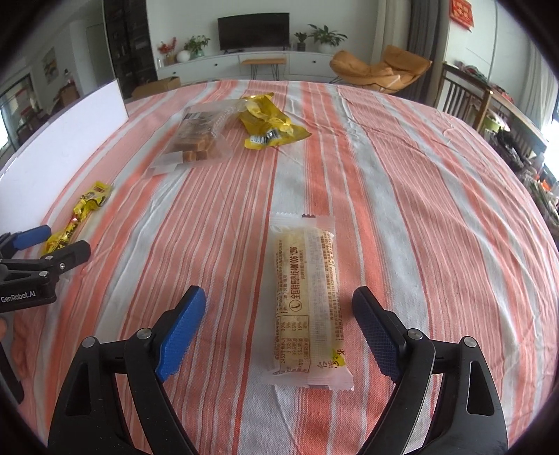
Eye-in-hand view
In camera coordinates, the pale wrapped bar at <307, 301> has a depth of 98 millimetres.
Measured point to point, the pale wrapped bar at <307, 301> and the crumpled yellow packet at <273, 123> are 179 millimetres apart.
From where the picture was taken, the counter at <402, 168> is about 196 millimetres away.
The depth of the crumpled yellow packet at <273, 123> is 202 millimetres.
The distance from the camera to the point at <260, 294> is 119 millimetres.
